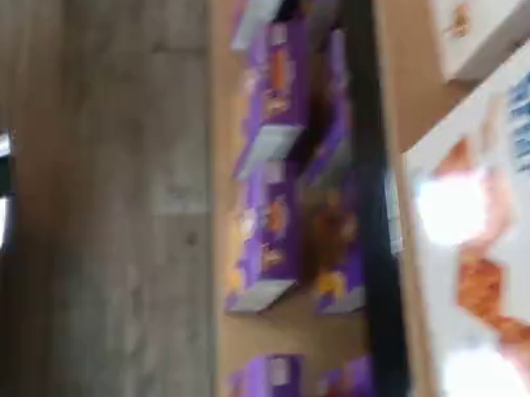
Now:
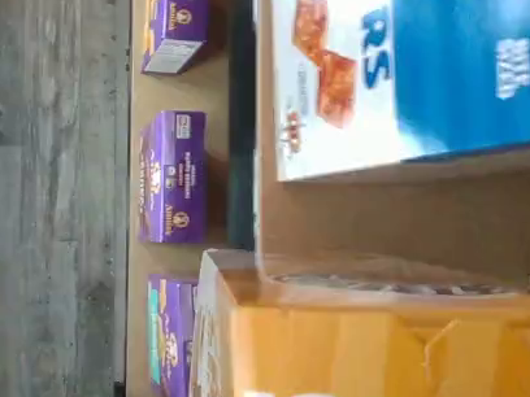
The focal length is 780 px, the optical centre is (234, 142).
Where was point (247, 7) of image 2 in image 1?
[388, 264]
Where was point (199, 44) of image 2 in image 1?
[290, 283]
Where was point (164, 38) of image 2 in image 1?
[257, 279]
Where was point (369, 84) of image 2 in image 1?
out of view
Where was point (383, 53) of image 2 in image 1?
out of view
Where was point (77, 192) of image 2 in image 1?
out of view
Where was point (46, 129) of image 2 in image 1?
[126, 379]
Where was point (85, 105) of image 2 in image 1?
[168, 351]
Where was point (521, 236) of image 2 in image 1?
out of view
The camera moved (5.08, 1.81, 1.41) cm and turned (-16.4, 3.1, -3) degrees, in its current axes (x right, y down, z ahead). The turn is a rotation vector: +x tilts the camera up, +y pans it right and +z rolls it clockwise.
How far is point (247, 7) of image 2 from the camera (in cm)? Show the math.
In image 1: (388, 264)
Lens distortion: small
Corrected for the turn = (388, 264) rotated by (16.4, -3.1, 3) degrees = (343, 46)
Disparity in x = 343 - 247 = 96 px
Pixels from centre = 343 - 234 = 109 px
Depth = (focal length * move right - pixels from centre * move ahead) / disparity = (780 * 5.08 - 109 * 1.41) / 96 = (3962.4 - 153.69) / 96 = 3808.71 / 96 = 39.7 cm
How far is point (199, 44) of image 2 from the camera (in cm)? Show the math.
In image 1: (290, 283)
Lens distortion: small
Corrected for the turn = (290, 283) rotated by (16.4, -3.1, 3) degrees = (246, 59)
Disparity in x = 246 - 199 = 47 px
Pixels from centre = 246 - 234 = 12 px
Depth = (focal length * move right - pixels from centre * move ahead) / disparity = (780 * 5.08 - 12 * 1.41) / 47 = (3962.4 - 16.92) / 47 = 3945.48 / 47 = 83.9 cm
